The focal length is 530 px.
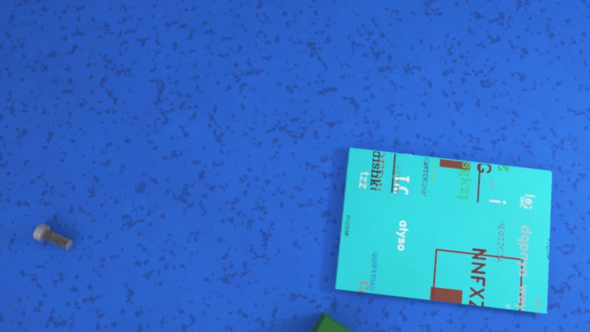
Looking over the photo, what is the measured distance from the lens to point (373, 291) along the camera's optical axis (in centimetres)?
49.7

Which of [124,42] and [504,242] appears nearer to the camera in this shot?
[504,242]

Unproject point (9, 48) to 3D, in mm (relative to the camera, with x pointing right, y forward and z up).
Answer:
(-290, 540, 119)

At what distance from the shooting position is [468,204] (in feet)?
1.68

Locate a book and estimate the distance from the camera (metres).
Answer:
[445,230], 0.507 metres

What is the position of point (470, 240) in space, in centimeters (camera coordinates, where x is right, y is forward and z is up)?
(16.7, 50.6, -7.1)

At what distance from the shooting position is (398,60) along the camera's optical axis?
544mm

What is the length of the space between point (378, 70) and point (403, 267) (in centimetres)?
19.9

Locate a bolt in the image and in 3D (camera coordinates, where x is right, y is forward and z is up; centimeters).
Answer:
[51, 236], at (-22.8, 49.9, -6.6)

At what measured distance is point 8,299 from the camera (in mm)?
500

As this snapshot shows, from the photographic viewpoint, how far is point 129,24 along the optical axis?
54.6 centimetres

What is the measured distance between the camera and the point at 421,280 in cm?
49.9

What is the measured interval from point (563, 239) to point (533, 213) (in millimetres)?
42

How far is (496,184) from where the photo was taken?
515 millimetres

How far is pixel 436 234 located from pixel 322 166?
12.7 cm

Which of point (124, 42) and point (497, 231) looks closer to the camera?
point (497, 231)

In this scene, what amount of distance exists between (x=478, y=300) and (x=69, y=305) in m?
0.38

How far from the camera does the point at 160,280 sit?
505mm
